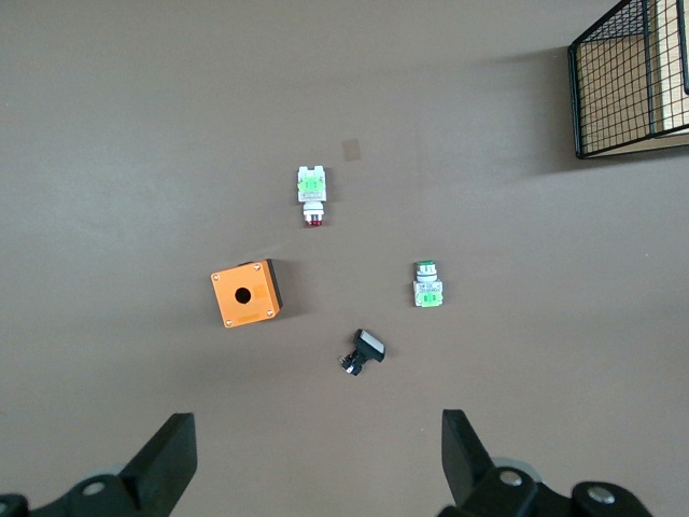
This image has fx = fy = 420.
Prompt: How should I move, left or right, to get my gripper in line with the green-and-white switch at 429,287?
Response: Right.

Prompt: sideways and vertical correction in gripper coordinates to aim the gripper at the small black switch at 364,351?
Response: 3.3 cm to the right and 10.1 cm down.

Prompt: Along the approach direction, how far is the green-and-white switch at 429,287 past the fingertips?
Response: 42.3 cm.

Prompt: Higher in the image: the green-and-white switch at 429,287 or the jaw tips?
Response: The green-and-white switch at 429,287.

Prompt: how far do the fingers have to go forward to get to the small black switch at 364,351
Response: 42.2 cm.

